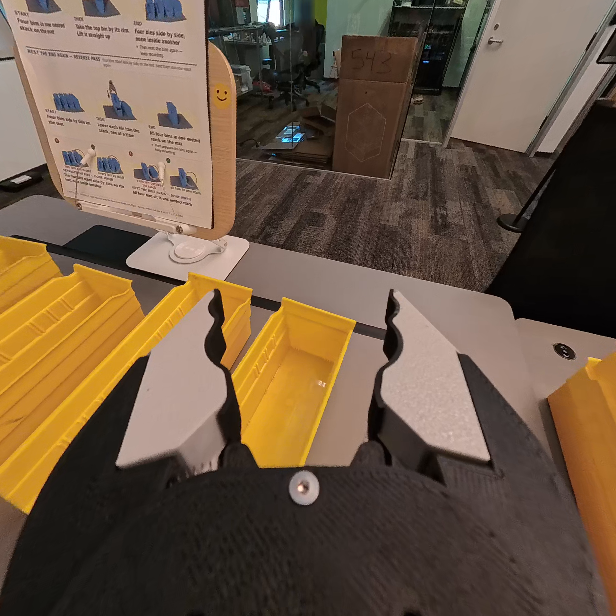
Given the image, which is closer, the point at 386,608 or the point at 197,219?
the point at 386,608

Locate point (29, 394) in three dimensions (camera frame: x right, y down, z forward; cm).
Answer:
(-31.2, 9.7, 29.0)

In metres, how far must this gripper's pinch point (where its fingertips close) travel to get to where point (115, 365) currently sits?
0.278

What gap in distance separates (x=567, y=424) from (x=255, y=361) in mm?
437

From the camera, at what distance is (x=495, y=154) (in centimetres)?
303.4

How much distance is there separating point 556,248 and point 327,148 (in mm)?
2608

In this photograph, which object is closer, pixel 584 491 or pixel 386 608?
pixel 386 608

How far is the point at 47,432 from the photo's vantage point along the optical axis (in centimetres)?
24.6

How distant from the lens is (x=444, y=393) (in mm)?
73

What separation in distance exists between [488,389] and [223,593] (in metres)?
0.077

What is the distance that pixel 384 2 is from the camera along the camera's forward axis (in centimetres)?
466.2

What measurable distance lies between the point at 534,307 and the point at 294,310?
0.628 meters

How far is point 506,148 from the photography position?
315.8 centimetres

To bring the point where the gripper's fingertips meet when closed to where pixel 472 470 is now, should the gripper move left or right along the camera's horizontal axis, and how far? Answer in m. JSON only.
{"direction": "right", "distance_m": 0.038}

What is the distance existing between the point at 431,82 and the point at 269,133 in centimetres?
354.8

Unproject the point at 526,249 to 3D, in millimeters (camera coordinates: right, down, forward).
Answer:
(480, -128, 567)

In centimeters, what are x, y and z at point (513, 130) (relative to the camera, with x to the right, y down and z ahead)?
(239.3, -207.5, 301.5)

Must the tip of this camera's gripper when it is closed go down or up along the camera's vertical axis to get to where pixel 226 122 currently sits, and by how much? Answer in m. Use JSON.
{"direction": "up", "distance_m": 0.222}

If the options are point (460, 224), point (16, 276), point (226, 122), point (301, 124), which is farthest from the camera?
point (301, 124)

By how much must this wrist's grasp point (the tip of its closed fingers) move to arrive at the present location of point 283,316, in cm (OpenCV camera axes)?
(-3.4, 2.6, 21.5)

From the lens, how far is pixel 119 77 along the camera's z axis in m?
0.333

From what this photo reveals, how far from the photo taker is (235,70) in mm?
3905

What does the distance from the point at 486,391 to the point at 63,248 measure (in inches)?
30.95

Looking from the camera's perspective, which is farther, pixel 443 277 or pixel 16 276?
pixel 443 277

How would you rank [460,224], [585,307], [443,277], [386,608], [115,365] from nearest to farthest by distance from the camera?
[386,608] → [115,365] → [585,307] → [443,277] → [460,224]

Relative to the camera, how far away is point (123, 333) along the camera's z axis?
1.278 feet

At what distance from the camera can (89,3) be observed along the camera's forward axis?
307mm
